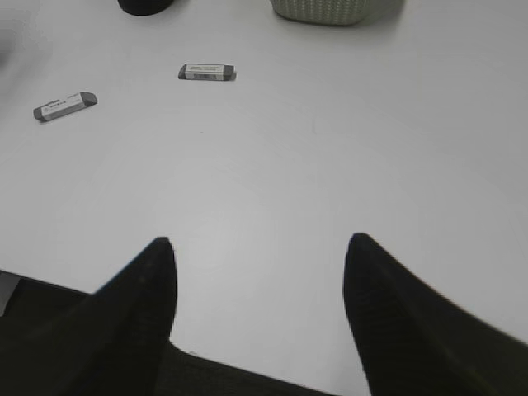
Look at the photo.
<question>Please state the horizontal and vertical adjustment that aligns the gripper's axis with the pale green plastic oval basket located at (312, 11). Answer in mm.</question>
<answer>right: 67 mm; up: 58 mm</answer>
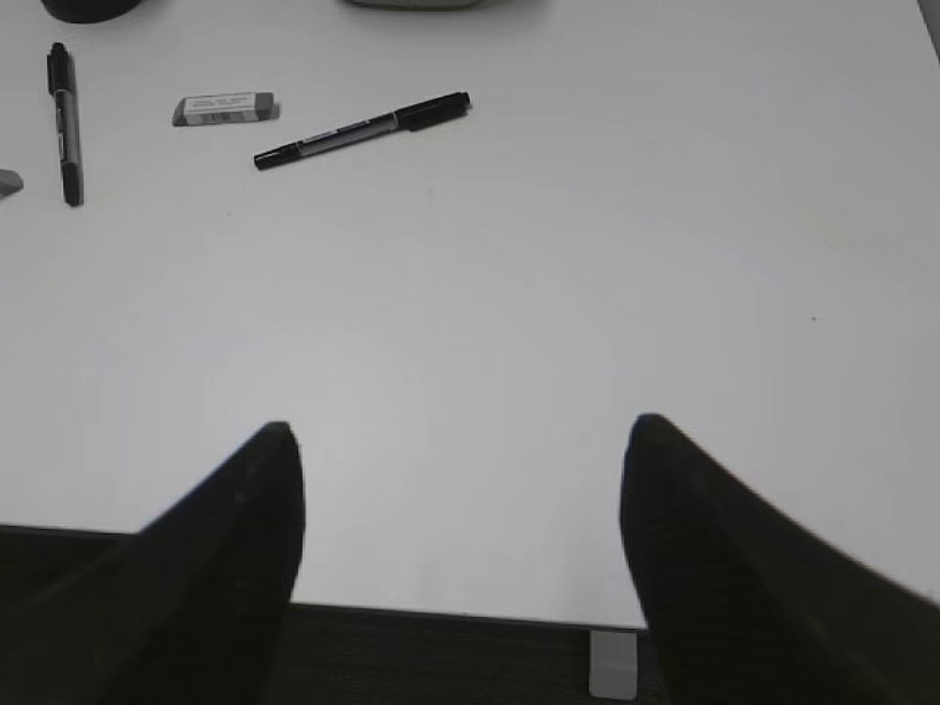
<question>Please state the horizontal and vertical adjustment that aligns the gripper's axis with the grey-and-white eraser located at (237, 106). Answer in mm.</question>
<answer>left: 134 mm; up: 11 mm</answer>
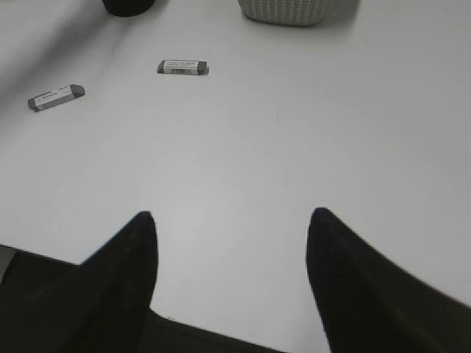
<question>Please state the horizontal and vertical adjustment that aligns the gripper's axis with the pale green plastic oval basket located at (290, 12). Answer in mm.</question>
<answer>right: 81 mm; up: 56 mm</answer>
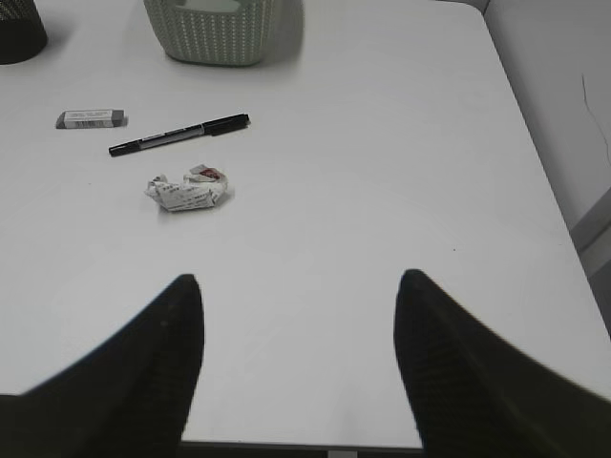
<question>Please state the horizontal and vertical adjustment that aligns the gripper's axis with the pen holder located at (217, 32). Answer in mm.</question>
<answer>left: 81 mm; up: 40 mm</answer>
